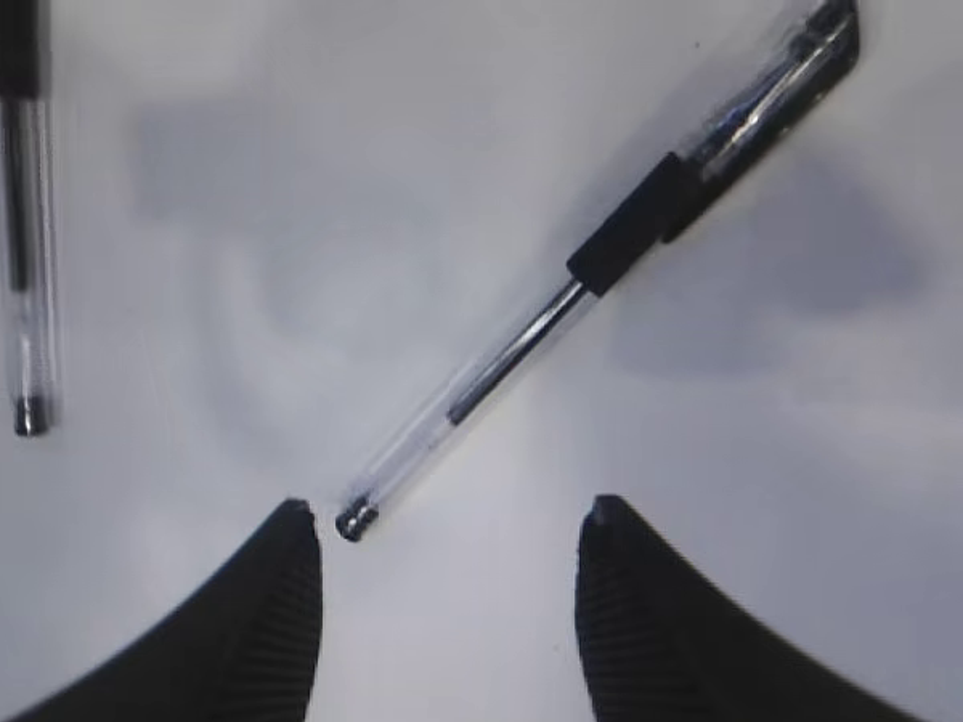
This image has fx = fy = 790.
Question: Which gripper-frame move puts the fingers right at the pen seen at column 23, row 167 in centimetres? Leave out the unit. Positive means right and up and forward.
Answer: (-10.1, +3.4, +9.9)

